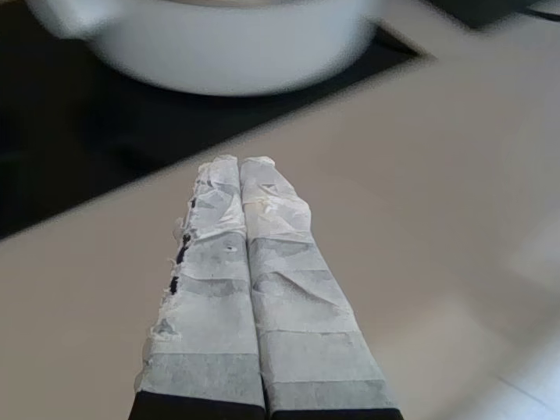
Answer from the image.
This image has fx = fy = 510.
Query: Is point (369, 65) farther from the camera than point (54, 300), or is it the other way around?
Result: point (369, 65)
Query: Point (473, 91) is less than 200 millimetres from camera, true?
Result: Nope
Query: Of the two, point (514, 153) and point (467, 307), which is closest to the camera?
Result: point (467, 307)
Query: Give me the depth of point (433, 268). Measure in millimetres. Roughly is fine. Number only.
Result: 429
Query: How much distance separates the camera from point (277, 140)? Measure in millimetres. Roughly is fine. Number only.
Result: 487
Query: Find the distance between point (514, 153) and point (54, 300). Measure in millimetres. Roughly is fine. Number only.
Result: 434
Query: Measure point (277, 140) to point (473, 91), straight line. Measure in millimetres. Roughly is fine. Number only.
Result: 222
